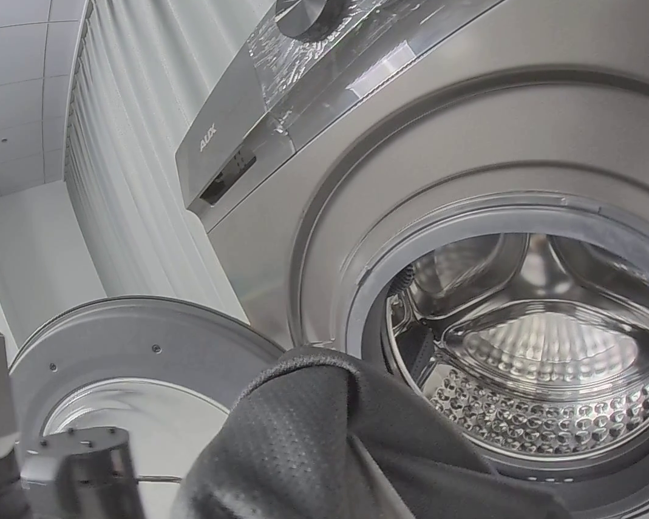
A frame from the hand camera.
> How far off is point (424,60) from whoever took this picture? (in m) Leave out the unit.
0.161
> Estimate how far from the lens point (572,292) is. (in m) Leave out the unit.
0.393
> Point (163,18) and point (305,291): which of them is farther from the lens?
point (163,18)
